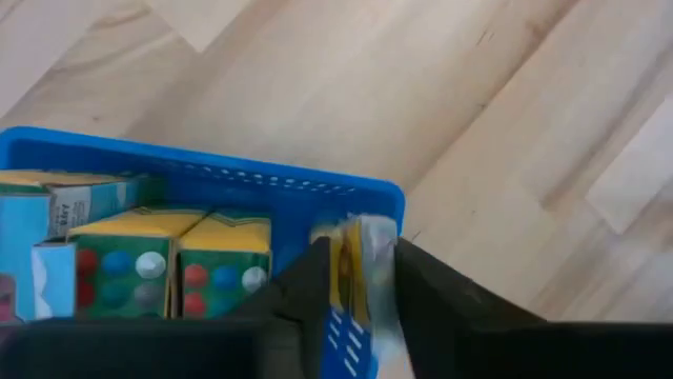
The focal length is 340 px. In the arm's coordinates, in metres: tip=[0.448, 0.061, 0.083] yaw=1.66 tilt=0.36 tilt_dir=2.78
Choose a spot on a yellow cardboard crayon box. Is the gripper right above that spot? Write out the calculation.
Yellow cardboard crayon box: pixel (53, 201)
Spot straight below the gripper: (366, 249)
Offset right in the picture ≈ -0.083 m
Offset up in the picture ≈ 0.016 m
Picture right, in the arm's axes = (cos(yaw), sin(yaw)) = (cos(1.66), sin(1.66)) = (-0.089, 0.996)
Picture up, in the arm's axes = (-sin(yaw), cos(yaw)) = (-0.996, -0.089)
Move = offset right × picture right + offset up × picture up = -0.083 × (-0.089, 0.996) + 0.016 × (-0.996, -0.089) = (-0.009, -0.084) m
Target = tip + move = (0.448, 0.061) + (-0.009, -0.084) = (0.439, -0.023) m
Distance to move = √((-0.009)² + (-0.084)²) = 0.084 m
Lined up (within 0.02 m)? 0.084 ≥ 0.02, so no
